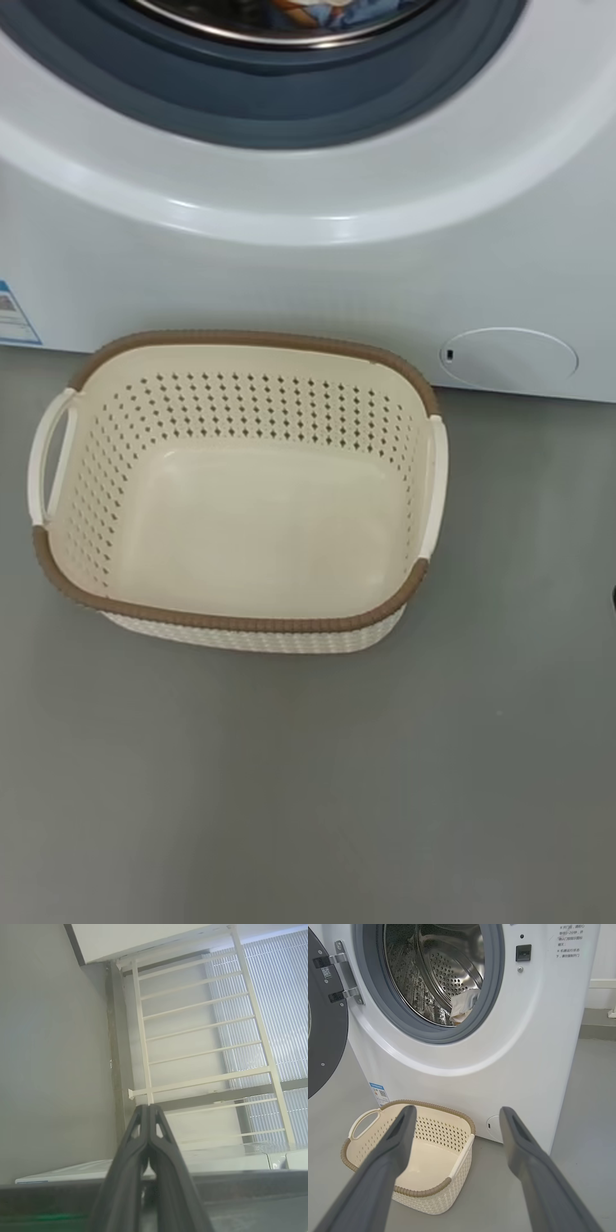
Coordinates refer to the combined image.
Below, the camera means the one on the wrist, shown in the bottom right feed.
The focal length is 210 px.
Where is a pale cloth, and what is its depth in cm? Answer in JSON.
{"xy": [463, 1005], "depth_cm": 51.9}
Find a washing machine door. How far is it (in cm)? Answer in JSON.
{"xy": [322, 1065], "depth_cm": 46.8}
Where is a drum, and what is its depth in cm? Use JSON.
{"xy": [451, 966], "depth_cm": 63.7}
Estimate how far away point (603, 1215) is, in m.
0.37
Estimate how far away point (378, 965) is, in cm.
46.1
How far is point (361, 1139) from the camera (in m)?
0.49
